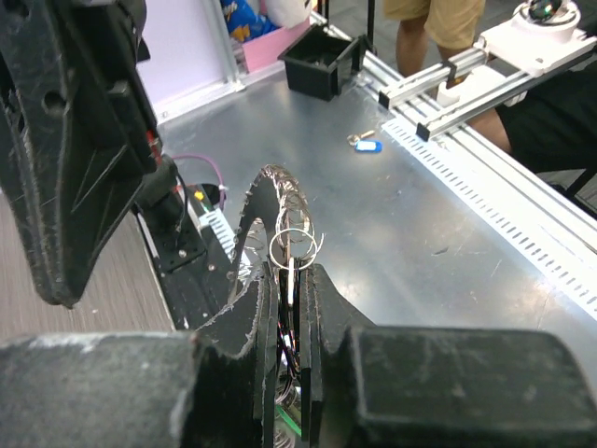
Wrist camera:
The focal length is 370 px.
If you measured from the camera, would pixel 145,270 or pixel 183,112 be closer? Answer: Pixel 145,270
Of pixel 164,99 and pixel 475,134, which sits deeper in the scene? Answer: Pixel 164,99
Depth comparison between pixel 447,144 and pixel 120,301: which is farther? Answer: Pixel 447,144
